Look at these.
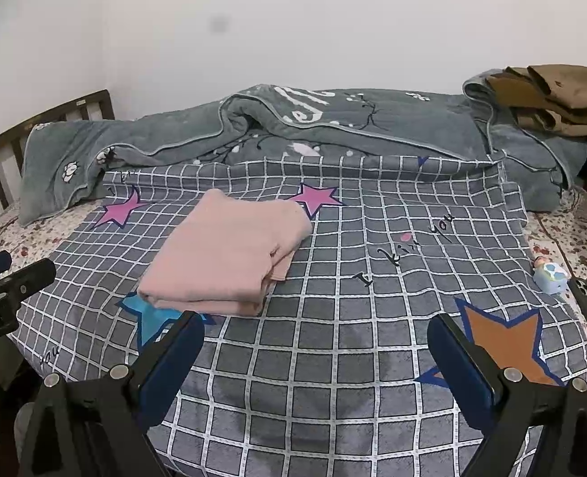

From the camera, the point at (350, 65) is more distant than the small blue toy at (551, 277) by 52 centimeters.
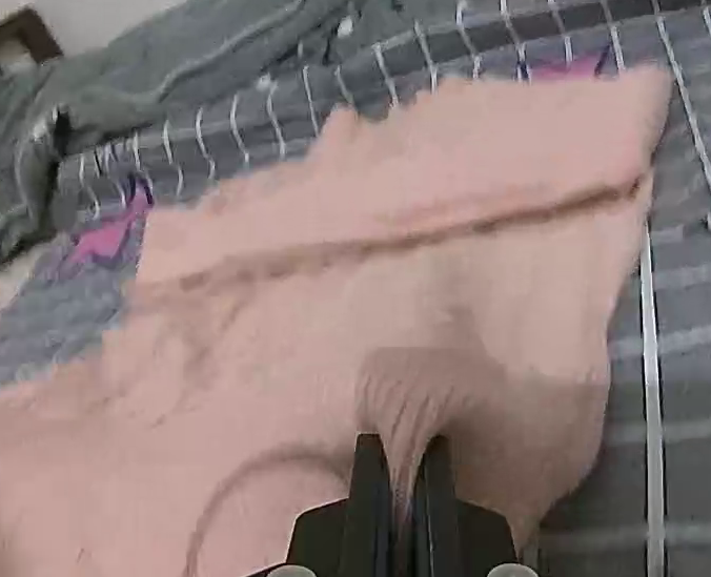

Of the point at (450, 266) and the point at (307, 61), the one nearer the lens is the point at (450, 266).
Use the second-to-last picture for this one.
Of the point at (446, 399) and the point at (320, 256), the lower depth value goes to the point at (446, 399).
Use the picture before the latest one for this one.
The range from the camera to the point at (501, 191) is 47 centimeters.
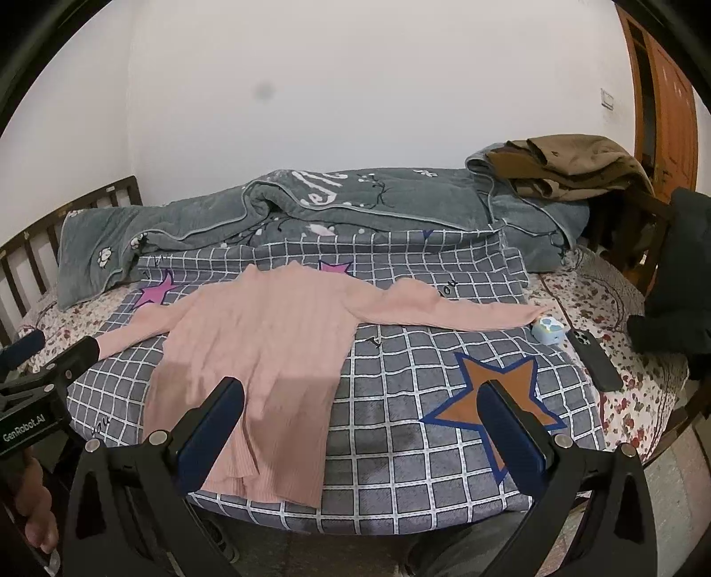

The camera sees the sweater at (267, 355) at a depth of 39 centimeters.
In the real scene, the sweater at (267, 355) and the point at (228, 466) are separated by 18 centimeters, point to point.
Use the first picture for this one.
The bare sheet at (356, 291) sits 34 centimeters from the camera.
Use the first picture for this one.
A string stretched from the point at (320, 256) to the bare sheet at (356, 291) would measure 9 centimeters.
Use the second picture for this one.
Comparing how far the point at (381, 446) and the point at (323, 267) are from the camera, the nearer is the point at (381, 446).
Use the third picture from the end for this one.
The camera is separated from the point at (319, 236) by 46 centimeters.
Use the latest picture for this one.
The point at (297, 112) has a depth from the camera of 82 centimeters.
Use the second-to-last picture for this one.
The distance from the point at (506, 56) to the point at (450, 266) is 30 centimeters.
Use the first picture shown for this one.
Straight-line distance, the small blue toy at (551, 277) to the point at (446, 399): 26 centimeters.
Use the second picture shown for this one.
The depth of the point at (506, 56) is 54 centimeters.
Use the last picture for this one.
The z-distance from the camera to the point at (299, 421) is 30 centimeters.
